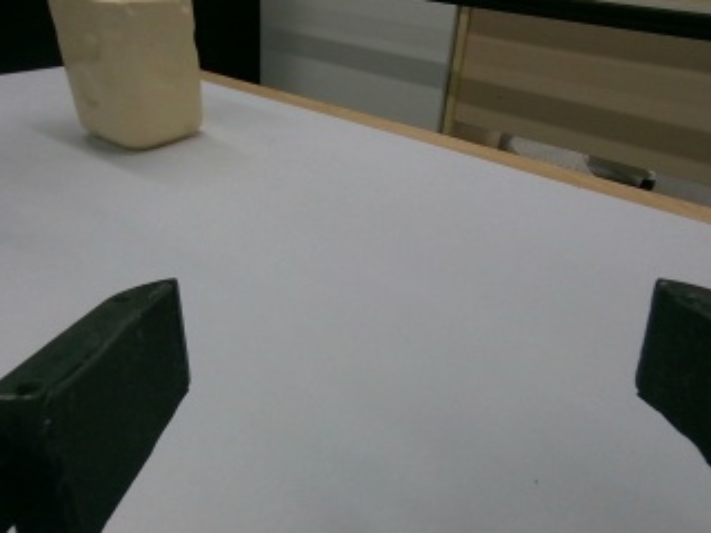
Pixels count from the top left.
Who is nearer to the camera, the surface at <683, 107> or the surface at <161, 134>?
surface at <161, 134>

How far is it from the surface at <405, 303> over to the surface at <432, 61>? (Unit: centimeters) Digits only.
134.3

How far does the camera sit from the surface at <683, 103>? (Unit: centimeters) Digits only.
112.7

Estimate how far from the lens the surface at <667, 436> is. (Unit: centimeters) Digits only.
18.4

